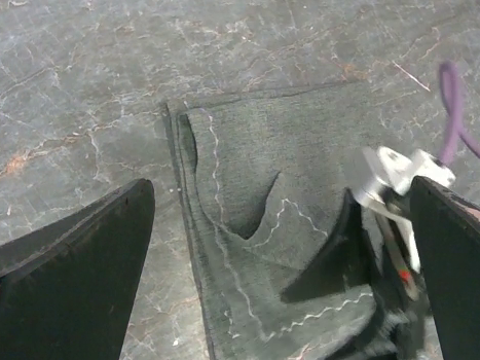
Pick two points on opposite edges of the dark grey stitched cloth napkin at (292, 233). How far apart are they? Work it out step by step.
Actual size ≈ 26.1 cm
Opposite edges: (274, 90), (306, 344)
Size in the image = sqrt((306 - 274)^2 + (344 - 90)^2) = 256 px
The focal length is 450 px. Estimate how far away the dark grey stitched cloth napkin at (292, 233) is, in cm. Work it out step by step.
Distance from the camera = focal length * actual size / size in the image = 450 * 26.1 / 256 = 45.9 cm
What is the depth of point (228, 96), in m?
0.459
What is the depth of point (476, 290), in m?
0.097
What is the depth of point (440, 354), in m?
0.510
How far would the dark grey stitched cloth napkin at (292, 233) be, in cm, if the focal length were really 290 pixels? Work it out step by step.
Distance from the camera = focal length * actual size / size in the image = 290 * 26.1 / 256 = 29.6 cm
